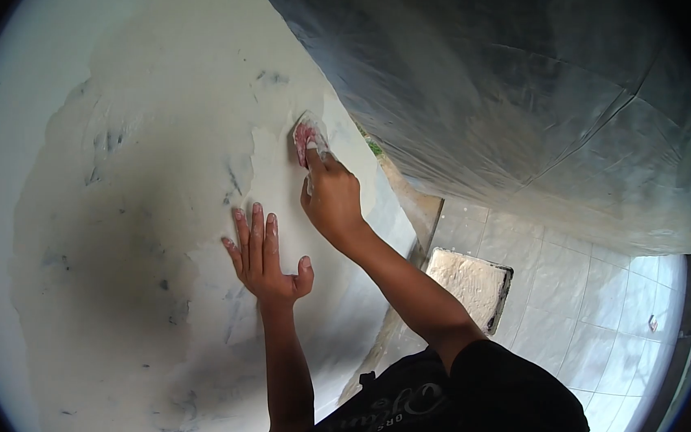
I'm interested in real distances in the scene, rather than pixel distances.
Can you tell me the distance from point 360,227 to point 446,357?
0.751 feet

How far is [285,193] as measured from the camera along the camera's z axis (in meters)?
0.37

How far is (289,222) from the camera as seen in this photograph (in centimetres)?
39.0

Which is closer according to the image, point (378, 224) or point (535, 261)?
point (378, 224)

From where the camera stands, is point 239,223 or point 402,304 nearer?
point 239,223

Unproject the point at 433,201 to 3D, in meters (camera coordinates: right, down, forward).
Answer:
(0.590, -0.101, 1.607)

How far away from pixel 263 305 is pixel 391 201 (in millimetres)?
491

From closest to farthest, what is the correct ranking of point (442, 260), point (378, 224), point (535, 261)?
point (378, 224) → point (442, 260) → point (535, 261)

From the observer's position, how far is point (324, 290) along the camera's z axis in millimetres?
546

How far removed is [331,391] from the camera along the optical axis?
792 millimetres

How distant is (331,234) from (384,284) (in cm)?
10.6

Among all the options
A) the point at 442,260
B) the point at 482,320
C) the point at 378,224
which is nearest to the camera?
the point at 378,224

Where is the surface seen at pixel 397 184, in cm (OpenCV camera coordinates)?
(37.5, -22.4, 175.3)

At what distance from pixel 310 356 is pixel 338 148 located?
0.51 meters

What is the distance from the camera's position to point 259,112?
0.29 meters

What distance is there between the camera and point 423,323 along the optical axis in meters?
0.34

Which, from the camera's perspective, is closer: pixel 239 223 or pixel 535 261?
pixel 239 223

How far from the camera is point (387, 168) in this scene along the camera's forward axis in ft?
5.98

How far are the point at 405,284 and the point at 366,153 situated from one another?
312 millimetres

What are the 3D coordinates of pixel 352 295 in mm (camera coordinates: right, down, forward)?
(19, 222, 676)

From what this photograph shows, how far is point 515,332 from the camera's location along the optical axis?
1.05m

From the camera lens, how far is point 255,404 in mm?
420

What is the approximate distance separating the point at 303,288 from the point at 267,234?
0.289 feet
